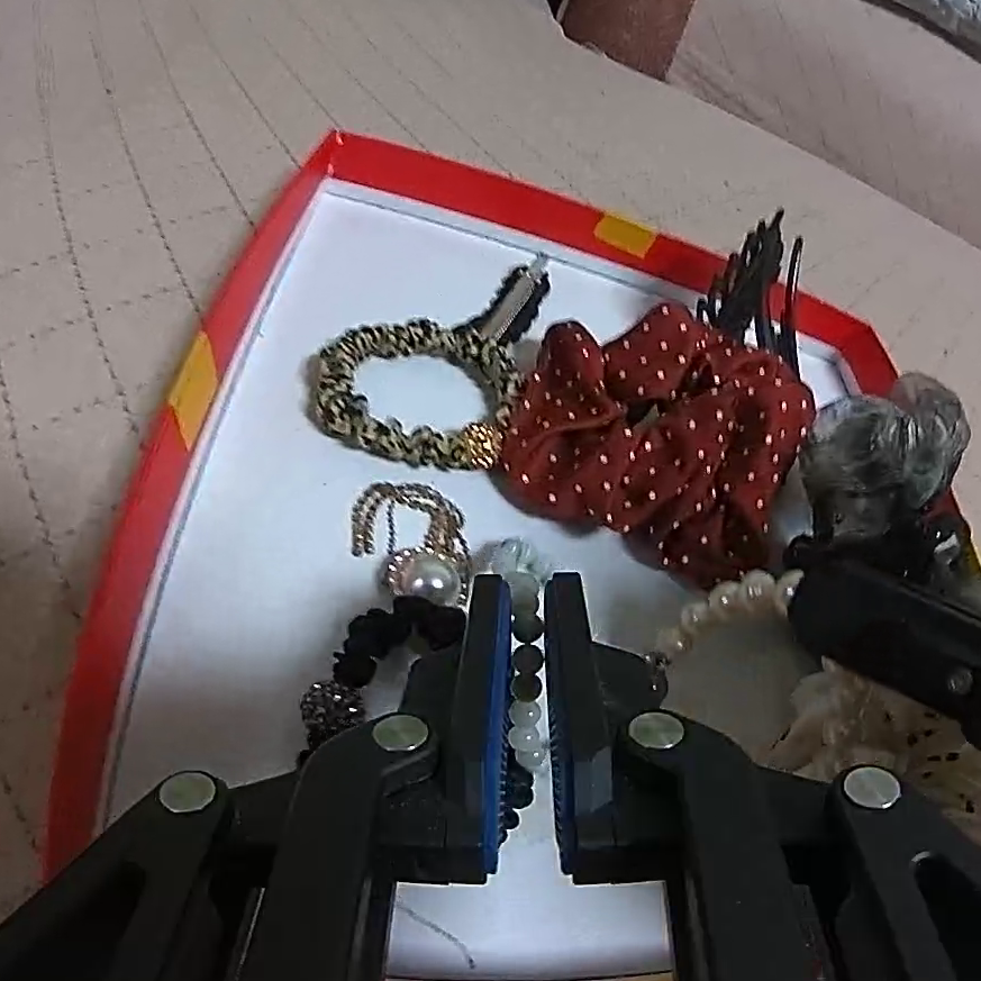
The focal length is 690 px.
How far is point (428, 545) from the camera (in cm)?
17.0
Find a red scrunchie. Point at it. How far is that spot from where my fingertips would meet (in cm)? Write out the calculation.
Where the fingertips would meet: pixel (528, 597), depth: about 13.1 cm
Red scrunchie: pixel (687, 479), depth: about 17.9 cm
Ahead = object depth - fingertip depth = 17.9 - 13.1 = 4.8 cm
Right of the fingertips: about 4.2 cm
Down from the fingertips: about -1.8 cm
Straight-line distance = sqrt(ahead^2 + right^2 + down^2) = sqrt(4.8^2 + 4.2^2 + (-1.8)^2) = 6.6 cm
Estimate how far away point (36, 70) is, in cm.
25.7
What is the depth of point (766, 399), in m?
0.187
